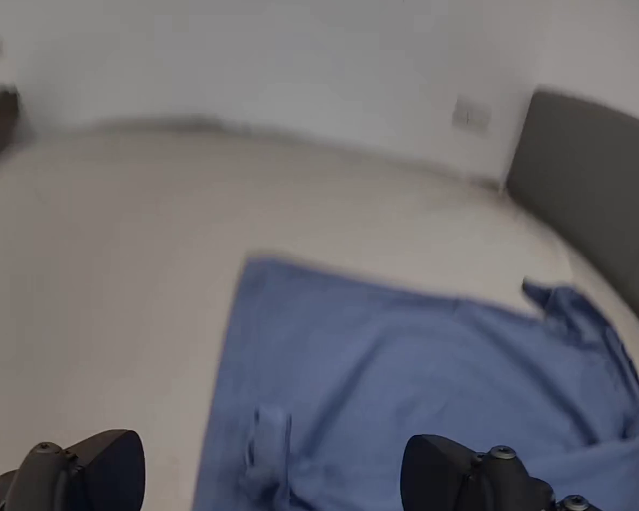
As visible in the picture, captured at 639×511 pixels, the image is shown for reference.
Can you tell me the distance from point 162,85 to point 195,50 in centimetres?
18.8

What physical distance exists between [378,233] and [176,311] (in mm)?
373

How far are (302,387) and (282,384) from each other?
18 millimetres

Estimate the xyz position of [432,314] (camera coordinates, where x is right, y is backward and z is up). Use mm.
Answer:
(144, -371, -70)

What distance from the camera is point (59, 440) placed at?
0.14 m

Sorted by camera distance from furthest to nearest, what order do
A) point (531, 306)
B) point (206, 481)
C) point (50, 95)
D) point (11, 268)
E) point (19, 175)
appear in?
1. point (50, 95)
2. point (19, 175)
3. point (531, 306)
4. point (11, 268)
5. point (206, 481)

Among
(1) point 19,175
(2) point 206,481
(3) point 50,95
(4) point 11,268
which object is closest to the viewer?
(2) point 206,481

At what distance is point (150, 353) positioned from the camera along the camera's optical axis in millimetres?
238

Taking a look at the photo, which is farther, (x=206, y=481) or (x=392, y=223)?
(x=392, y=223)

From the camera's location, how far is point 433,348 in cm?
31.9

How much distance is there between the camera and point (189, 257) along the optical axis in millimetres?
375

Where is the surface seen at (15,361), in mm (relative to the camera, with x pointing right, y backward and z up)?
(-281, -177, -91)

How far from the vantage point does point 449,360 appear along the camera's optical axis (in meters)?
0.31

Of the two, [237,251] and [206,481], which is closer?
[206,481]

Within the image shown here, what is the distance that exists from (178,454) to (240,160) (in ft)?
2.44

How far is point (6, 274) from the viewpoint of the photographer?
0.854ft

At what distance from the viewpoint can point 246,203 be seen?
1.792 ft

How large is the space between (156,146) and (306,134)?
560 mm

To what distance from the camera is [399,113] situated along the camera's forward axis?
1.12 m

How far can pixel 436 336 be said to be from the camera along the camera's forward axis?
33.7 centimetres

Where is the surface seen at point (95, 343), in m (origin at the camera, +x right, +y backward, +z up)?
(-0.209, -0.228, -0.079)

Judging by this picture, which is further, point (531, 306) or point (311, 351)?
point (531, 306)

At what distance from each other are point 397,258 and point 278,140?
78.7 cm
